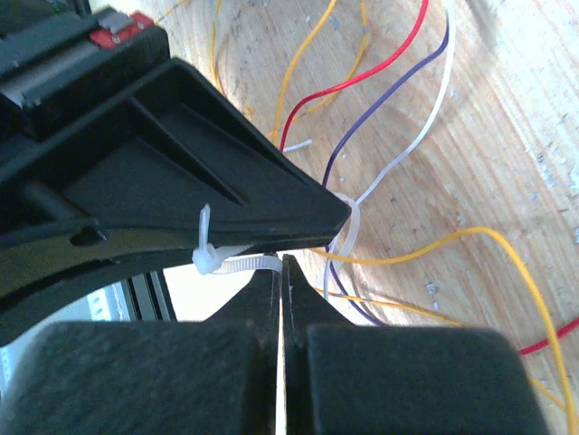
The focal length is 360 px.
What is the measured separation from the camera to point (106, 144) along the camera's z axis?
110 mm

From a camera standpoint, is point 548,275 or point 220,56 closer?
point 548,275

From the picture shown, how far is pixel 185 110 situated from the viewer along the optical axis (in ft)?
0.421

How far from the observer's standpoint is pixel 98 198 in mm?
106

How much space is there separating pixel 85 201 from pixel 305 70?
122 mm

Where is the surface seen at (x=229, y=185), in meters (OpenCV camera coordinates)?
(-0.020, -0.011, 0.116)

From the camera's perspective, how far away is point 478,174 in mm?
133

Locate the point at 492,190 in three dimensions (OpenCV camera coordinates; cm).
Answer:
(7.4, -1.1, 13.0)

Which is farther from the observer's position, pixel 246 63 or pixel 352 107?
pixel 246 63

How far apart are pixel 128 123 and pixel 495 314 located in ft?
0.476

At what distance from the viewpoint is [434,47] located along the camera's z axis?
140mm

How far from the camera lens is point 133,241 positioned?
0.102 metres

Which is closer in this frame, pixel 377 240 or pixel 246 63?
pixel 377 240

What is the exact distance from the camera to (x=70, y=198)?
10.4cm

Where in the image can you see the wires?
(361, 118)

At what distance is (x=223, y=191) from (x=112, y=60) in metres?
0.049

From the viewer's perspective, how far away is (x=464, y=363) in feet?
0.101

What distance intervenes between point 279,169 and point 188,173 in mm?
31
